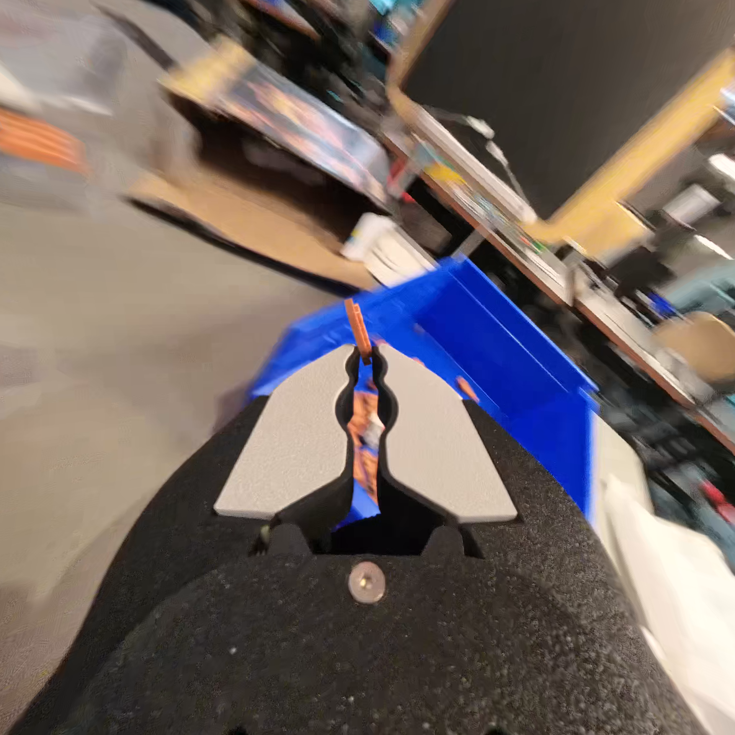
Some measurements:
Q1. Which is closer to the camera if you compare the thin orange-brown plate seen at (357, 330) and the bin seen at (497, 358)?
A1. I'd say the thin orange-brown plate.

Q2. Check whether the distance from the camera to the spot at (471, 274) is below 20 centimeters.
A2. No

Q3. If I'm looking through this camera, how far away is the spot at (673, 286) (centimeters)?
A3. 376.9 centimeters from the camera.

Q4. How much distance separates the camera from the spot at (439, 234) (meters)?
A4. I'd estimate 2.034 meters.

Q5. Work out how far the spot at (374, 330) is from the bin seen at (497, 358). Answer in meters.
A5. Just about 0.180 meters.

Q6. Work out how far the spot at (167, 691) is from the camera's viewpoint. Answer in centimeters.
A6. It's about 3.9 centimeters away.

